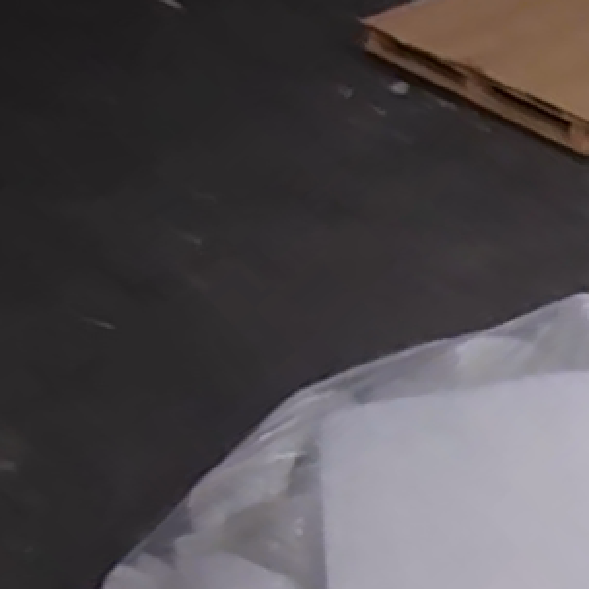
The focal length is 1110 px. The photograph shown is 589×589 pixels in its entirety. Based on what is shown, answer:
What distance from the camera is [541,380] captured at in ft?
5.197

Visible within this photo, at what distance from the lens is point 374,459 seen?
1533mm

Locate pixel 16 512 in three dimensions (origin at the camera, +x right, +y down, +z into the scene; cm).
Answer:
(-49.6, 39.1, 206.4)

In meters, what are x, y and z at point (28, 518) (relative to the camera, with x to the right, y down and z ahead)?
(-0.475, 0.402, 2.065)

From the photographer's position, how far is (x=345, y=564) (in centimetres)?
144.3

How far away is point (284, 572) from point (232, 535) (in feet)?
0.410

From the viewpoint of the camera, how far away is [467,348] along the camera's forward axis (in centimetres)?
178.8

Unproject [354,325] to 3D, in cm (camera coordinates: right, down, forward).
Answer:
(12.5, 6.5, 227.7)

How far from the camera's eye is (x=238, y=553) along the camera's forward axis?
161.2cm

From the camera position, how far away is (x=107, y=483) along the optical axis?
206.1cm

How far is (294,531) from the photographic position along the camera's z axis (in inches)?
63.23

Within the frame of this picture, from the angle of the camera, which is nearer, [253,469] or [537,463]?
[537,463]

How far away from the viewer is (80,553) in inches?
80.97

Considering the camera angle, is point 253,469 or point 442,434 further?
point 253,469

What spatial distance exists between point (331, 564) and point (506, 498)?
0.247 m

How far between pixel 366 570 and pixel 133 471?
28.95 inches

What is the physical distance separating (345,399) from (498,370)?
24.8 centimetres

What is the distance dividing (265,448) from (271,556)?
0.194 m

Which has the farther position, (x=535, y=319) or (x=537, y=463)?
(x=535, y=319)

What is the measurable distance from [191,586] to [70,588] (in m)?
0.550

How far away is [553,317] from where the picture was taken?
5.884 feet
